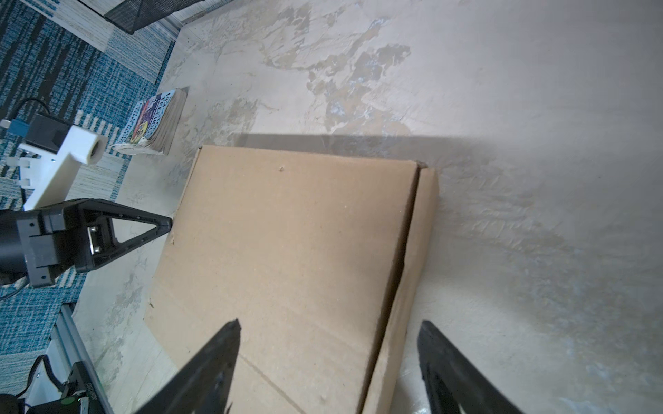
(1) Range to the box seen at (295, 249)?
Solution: The camera is 7.2 inches from the box.
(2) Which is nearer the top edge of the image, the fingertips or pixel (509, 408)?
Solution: The fingertips are nearer the top of the image than pixel (509, 408).
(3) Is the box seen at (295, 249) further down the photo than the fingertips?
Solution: No.
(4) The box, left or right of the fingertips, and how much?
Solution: Something like 0.9 inches left.
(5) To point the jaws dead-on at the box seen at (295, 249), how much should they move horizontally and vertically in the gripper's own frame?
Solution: Move the gripper 0.9 inches left and 0.9 inches down.
